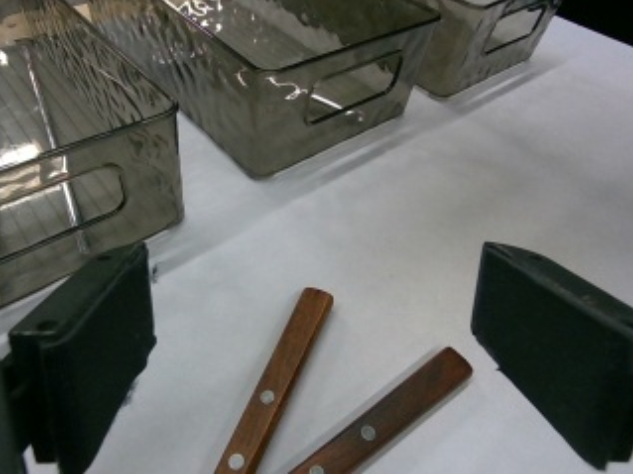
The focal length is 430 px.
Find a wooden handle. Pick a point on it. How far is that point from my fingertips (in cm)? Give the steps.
Where the fingertips would meet: pixel (316, 265), depth ≈ 11.4 cm
Wooden handle: pixel (266, 405), depth ≈ 17.7 cm
Ahead = object depth - fingertip depth = 17.7 - 11.4 = 6.3 cm
Right of the fingertips ≈ -1.5 cm
Down from the fingertips ≈ 6.2 cm
Distance = √(ahead² + right² + down²) = √(6.3² + (-1.5)² + 6.2²) = 9.0 cm
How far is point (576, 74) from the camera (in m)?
0.410
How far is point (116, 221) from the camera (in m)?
0.214
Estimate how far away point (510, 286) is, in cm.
8.7
